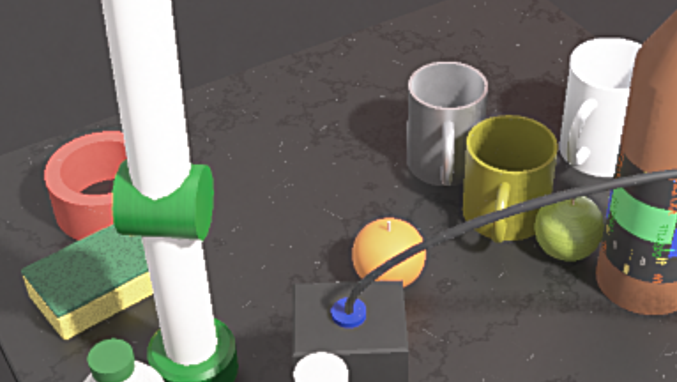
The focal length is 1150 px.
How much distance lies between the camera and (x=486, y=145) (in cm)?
107.4

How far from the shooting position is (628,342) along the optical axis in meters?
0.961

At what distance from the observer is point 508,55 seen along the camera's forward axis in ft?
4.153

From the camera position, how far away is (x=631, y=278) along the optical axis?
3.157ft

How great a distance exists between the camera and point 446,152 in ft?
3.418

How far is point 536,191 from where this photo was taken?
1.020 metres

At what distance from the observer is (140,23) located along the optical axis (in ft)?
2.348

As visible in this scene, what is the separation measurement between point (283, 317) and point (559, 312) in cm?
23.8

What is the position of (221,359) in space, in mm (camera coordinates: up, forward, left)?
(-134, 917, 92)

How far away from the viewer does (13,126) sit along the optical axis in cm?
222.5

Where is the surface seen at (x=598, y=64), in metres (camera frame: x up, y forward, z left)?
(0.124, 1.123, -0.254)
